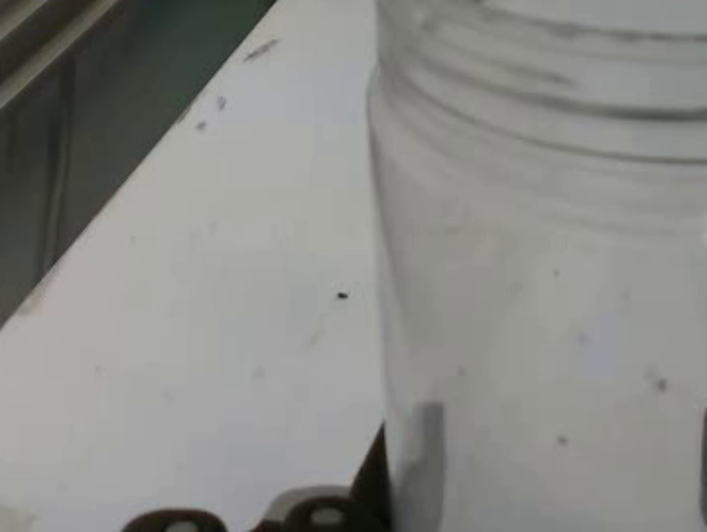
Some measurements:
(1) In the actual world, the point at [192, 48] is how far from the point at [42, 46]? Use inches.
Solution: 12.1
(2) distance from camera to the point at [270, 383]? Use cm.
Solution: 33.0
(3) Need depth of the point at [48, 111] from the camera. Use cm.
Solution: 68.8
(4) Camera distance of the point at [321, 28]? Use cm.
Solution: 47.6
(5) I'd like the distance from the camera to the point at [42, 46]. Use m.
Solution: 0.566
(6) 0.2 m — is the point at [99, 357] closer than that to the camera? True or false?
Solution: false
